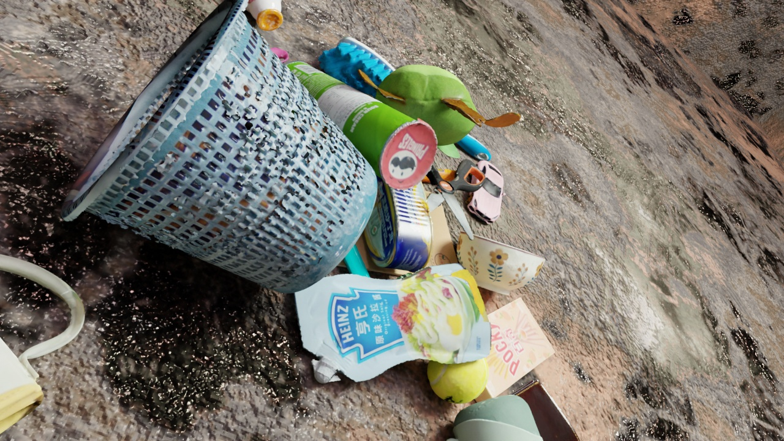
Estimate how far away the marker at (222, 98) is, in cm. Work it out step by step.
Edge pixels: (169, 97), (269, 97)
True size across the line of sight ≈ 11.4 cm
Size in the image = 269 − 169 = 100 px
Focal length ≈ 560 px
Depth = focal length × true size ÷ size in the image = 560 × 11.4 ÷ 100 = 63.8 cm
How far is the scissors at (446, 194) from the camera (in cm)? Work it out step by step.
Edge pixels: (469, 160), (470, 239)
True size across the line of sight ≈ 10.8 cm
Size in the image = √((470 − 469)² + (239 − 160)²) = 79 px
Depth = focal length × true size ÷ size in the image = 560 × 10.8 ÷ 79 = 76.6 cm
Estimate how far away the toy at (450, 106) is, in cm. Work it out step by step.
Edge pixels: (359, 69), (520, 119)
True size across the line of sight ≈ 21.1 cm
Size in the image = √((520 − 359)² + (119 − 69)²) = 169 px
Depth = focal length × true size ÷ size in the image = 560 × 21.1 ÷ 169 = 69.9 cm
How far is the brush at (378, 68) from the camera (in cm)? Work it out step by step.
Edge pixels: (329, 49), (491, 158)
True size across the line of sight ≈ 29.7 cm
Size in the image = √((491 − 329)² + (158 − 49)²) = 195 px
Depth = focal length × true size ÷ size in the image = 560 × 29.7 ÷ 195 = 85.3 cm
